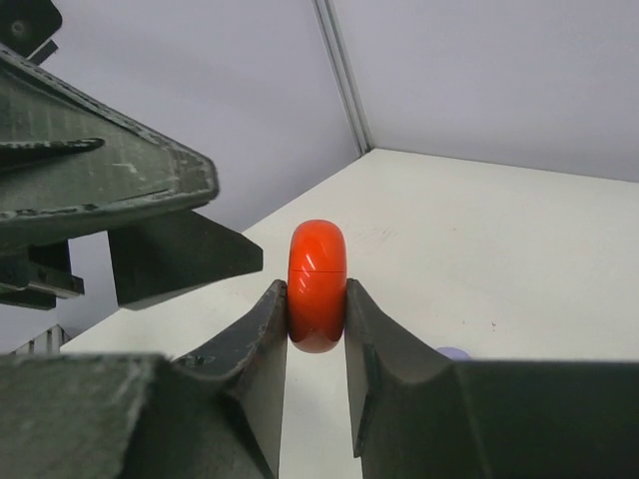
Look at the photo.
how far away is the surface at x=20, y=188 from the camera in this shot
Depth: 103 millimeters.

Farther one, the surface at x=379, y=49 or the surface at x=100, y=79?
That's the surface at x=379, y=49.

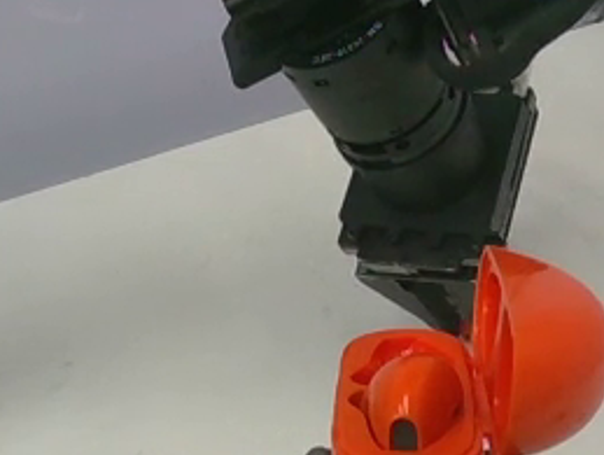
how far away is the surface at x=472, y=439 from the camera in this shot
Depth: 112 millimeters.

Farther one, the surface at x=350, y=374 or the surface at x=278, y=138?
That's the surface at x=278, y=138.

